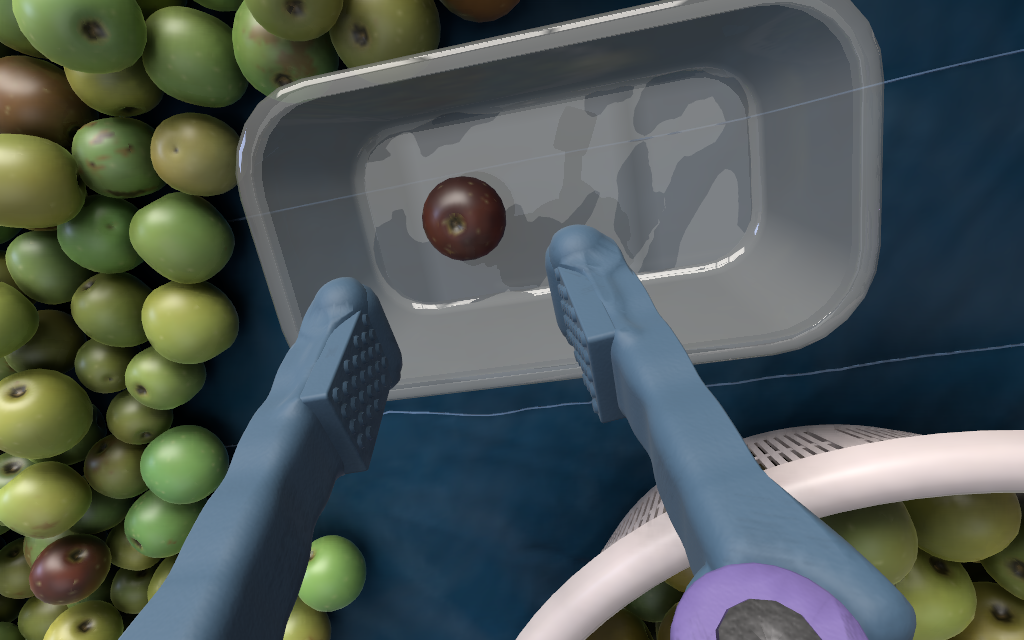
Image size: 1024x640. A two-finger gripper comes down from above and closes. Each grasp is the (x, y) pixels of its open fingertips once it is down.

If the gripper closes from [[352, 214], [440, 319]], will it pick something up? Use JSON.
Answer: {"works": false, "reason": "misses"}

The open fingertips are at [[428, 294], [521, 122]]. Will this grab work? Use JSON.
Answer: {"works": true}

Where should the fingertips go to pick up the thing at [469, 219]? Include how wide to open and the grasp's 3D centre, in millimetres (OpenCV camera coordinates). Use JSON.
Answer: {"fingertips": [[427, 153], [512, 269]], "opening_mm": 50, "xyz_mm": [-15, -38, 196]}

